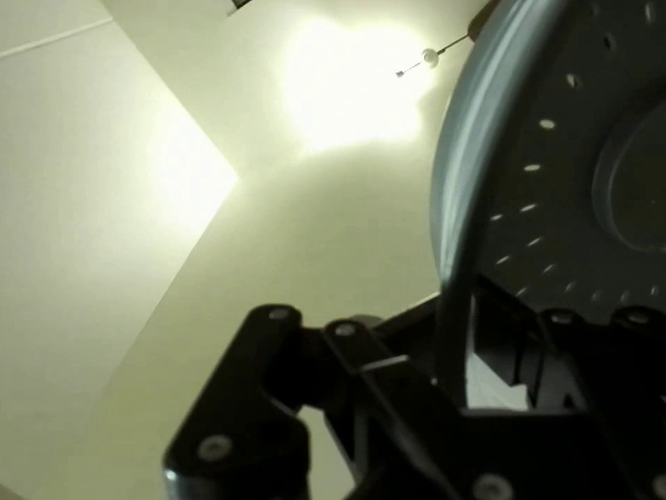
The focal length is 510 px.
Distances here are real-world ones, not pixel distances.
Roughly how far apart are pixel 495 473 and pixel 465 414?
0.63 inches

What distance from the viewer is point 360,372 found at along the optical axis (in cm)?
10.4

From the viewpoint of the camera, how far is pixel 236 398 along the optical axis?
98 millimetres

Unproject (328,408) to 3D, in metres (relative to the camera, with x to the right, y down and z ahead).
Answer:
(-0.001, 0.032, 0.102)

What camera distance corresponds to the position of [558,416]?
91 millimetres

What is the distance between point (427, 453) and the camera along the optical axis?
0.078 m

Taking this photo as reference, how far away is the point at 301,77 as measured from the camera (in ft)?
12.530

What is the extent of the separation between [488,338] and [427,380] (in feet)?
0.170

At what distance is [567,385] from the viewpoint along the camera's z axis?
95 mm

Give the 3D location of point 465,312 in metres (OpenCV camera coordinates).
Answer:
(0.036, 0.017, 0.137)

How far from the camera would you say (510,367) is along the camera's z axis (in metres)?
0.129

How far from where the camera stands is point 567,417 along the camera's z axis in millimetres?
89

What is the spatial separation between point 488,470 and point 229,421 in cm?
4.6

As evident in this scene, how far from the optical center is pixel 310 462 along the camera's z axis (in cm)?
9.5

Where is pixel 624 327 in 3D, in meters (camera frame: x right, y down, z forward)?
(0.069, 0.018, 0.116)
